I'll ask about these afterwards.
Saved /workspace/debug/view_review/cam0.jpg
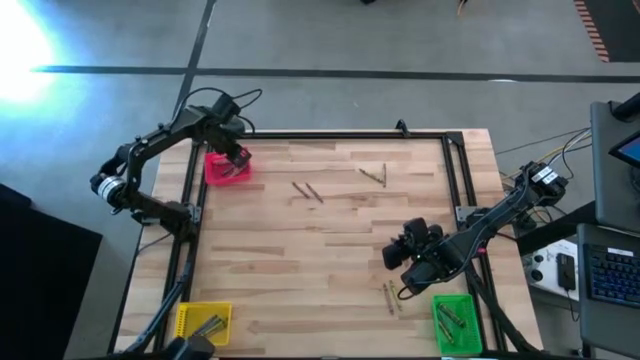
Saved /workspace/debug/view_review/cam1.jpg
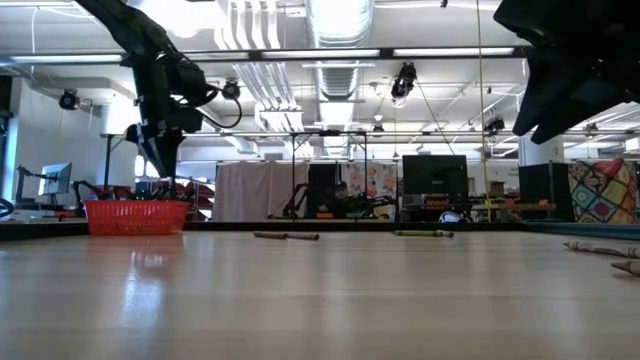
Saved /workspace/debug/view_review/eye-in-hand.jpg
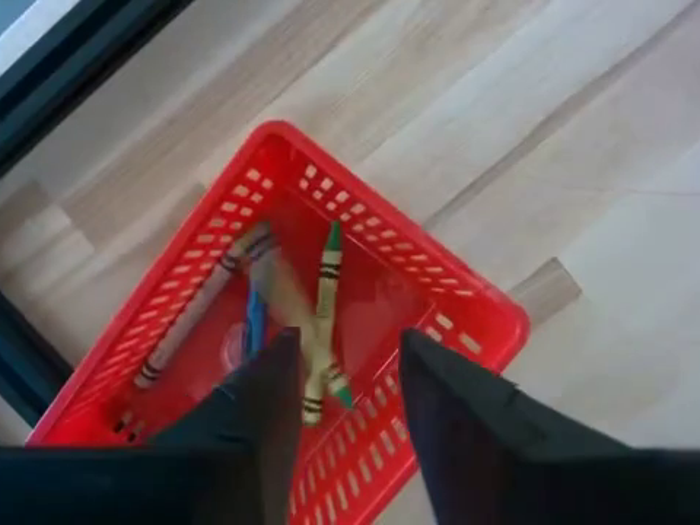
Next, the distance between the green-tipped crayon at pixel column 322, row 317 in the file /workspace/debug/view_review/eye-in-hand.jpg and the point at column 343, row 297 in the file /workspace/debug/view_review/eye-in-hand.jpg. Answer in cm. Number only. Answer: 1.4
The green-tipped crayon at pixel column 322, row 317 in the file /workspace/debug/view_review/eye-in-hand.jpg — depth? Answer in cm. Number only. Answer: 20.5
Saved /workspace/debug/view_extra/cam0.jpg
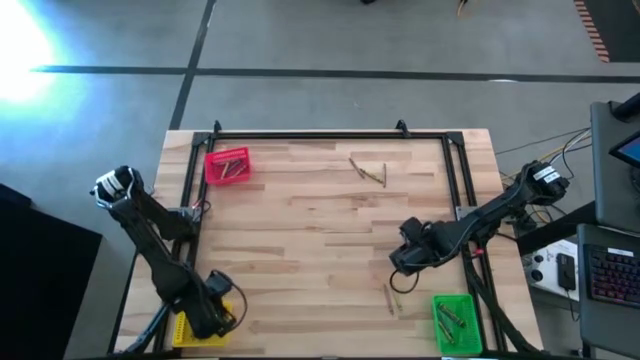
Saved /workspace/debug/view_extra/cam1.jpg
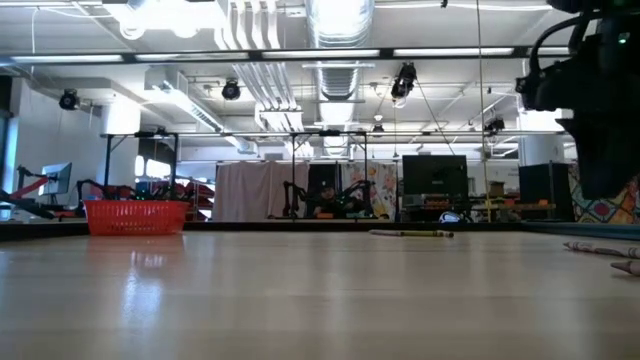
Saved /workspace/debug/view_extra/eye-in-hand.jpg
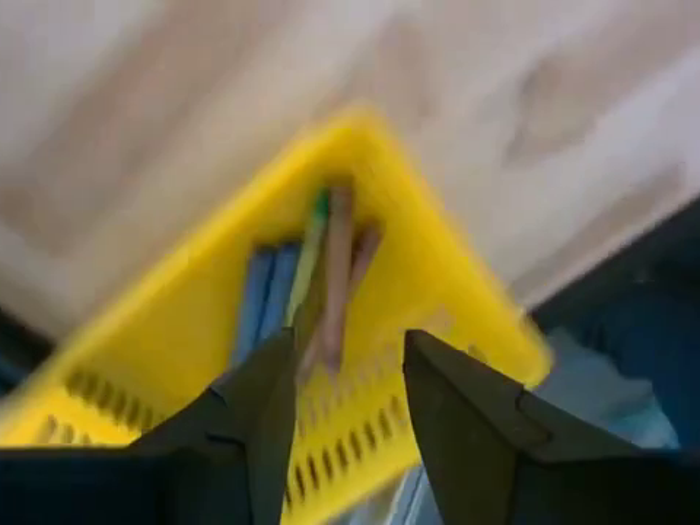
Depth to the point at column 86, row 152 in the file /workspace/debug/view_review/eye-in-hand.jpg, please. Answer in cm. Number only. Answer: 19.8
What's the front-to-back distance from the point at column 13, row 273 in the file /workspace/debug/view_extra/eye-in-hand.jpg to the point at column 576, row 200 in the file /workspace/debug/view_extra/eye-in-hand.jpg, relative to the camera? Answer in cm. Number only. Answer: 3.9
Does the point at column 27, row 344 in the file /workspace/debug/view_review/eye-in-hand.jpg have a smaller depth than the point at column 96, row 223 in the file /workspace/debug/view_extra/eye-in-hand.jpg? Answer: No
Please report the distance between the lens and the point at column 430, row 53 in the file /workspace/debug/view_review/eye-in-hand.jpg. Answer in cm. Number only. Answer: 20.6
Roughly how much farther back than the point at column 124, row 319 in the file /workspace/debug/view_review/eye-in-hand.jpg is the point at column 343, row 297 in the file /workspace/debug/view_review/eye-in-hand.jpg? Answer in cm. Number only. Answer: 6.0
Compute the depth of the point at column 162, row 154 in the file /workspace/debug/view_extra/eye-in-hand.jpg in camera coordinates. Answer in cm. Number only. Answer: 15.5
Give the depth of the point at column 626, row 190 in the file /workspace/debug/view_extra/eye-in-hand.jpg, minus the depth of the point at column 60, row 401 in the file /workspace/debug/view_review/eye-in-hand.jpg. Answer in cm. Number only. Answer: 5.3
